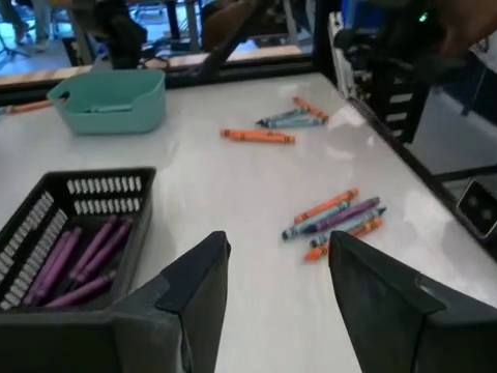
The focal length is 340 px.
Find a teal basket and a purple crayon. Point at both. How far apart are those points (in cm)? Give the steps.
Teal basket: pixel (123, 92), depth ≈ 54.7 cm
Purple crayon: pixel (97, 285), depth ≈ 28.1 cm
Difference across the image ≈ 25.0 cm
Depth difference = 54.7 − 28.1 = 26.6 cm
Total distance = √(difference across the image² + depth difference²) = √(25.0² + 26.6²) = 36.5 cm
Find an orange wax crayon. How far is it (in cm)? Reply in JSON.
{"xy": [353, 192], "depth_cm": 36.6}
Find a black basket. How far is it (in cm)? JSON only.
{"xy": [75, 198], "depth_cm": 34.2}
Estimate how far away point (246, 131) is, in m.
0.48
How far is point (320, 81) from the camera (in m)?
0.63
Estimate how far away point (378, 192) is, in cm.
37.4
